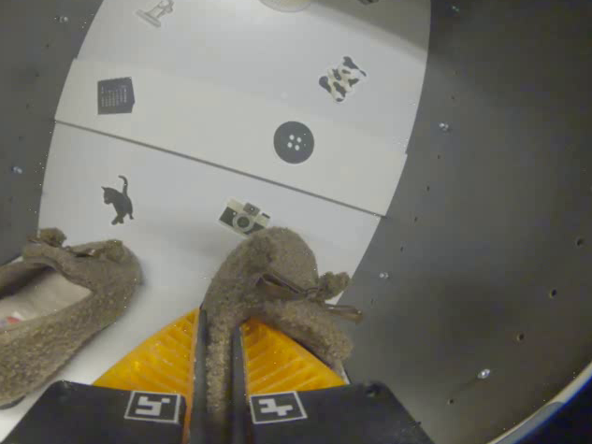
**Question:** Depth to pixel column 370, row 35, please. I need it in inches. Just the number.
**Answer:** 9.8

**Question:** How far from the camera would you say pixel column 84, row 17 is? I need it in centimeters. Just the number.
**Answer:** 16.3

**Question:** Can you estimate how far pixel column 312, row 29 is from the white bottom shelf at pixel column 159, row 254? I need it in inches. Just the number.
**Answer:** 11.9

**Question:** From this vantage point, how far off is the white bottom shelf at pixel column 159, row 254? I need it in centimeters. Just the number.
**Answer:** 27.6

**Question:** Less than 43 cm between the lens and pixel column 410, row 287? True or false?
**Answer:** true

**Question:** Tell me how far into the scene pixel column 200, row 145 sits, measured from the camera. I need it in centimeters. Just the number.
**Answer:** 25.0

